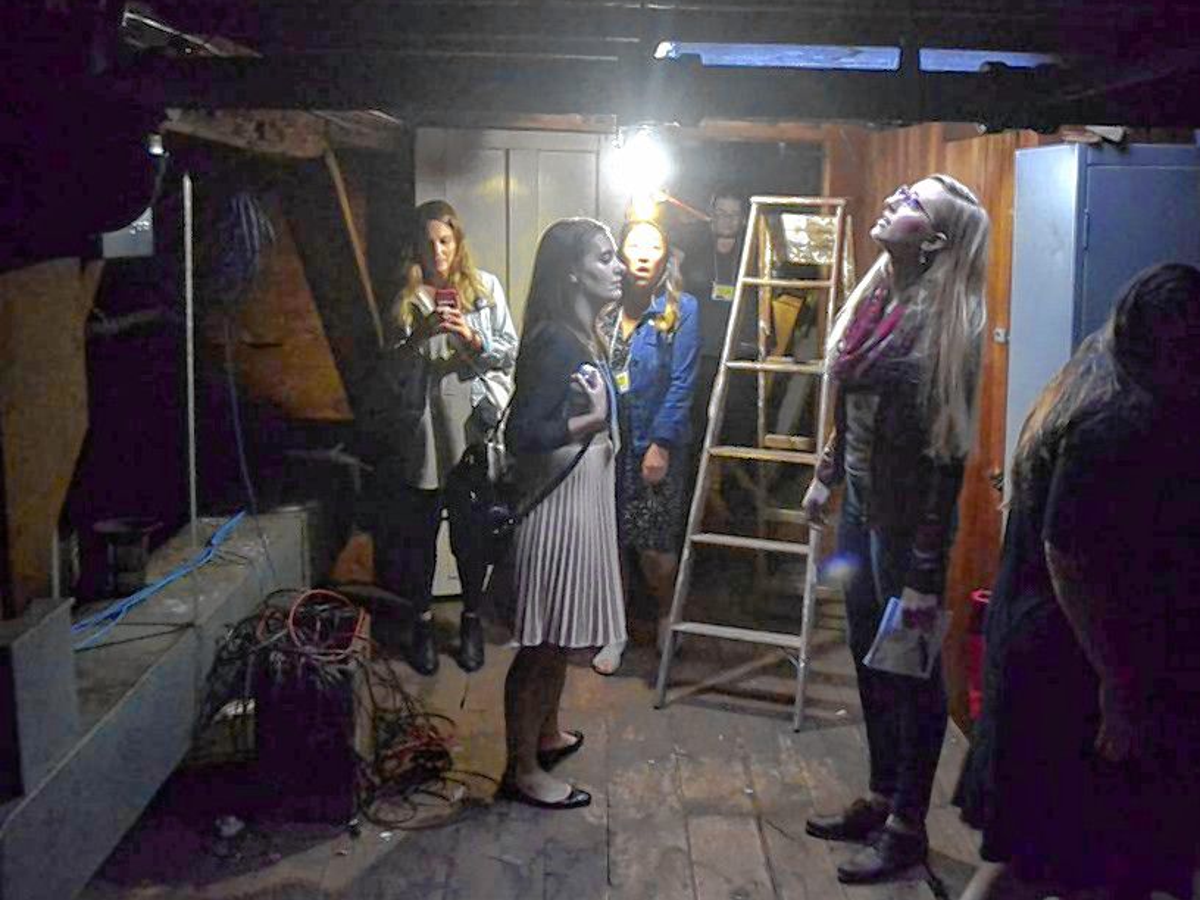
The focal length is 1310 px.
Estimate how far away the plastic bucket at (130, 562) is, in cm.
382.6
